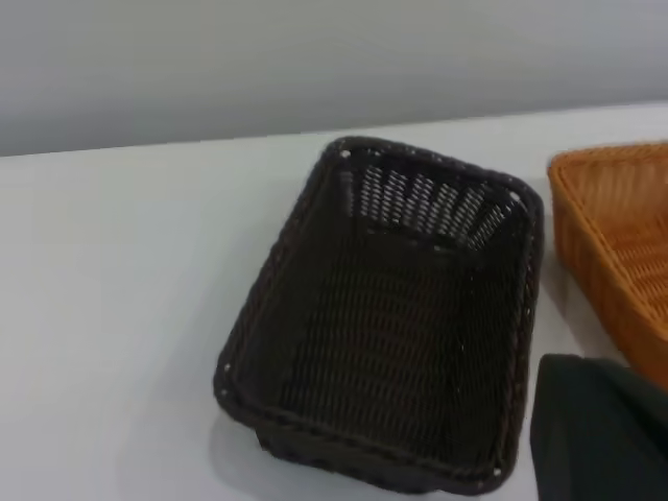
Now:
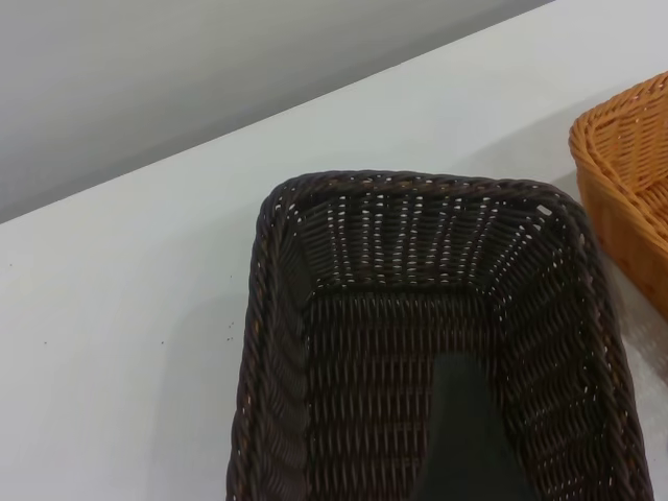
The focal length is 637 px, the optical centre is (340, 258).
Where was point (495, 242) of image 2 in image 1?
[479, 215]
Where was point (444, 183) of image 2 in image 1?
[449, 163]
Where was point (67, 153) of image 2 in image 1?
[200, 118]
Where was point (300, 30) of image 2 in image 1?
[383, 74]
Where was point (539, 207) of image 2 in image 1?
[511, 193]
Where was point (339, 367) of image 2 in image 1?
[350, 275]
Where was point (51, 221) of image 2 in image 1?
[180, 151]
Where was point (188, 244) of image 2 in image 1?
[268, 185]
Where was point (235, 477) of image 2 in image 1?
[269, 273]
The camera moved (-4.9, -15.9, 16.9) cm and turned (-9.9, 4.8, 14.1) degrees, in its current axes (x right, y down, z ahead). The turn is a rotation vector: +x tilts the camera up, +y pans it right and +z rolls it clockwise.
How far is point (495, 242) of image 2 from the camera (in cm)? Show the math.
Match in image 1: (479, 215)
Lens distortion: small
Without the rotation = (479, 215) rotated by (9.9, -4.8, -14.1) degrees = (399, 77)
Parallax in y = 77 - 242 = -165 px
Pixels from centre = 77 - 258 = -181 px
Depth = (focal length × move down - pixels from centre × move ahead) / parallax = (637 × (-15.9) - (-181) × 16.9) / (-165) = (-10128.3 - (-3058.9)) / (-165) = -7069.4 / (-165) = 42.8 cm
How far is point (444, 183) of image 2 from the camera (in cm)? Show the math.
Match in image 1: (449, 163)
Lens distortion: small
Without the rotation = (449, 163) rotated by (9.9, -4.8, -14.1) degrees = (358, 30)
Parallax in y = 30 - 183 = -153 px
Pixels from centre = 30 - 258 = -228 px
Depth = (focal length × move down - pixels from centre × move ahead) / parallax = (637 × (-15.9) - (-228) × 16.9) / (-153) = (-10128.3 - (-3853.2)) / (-153) = -6275.1 / (-153) = 41.0 cm
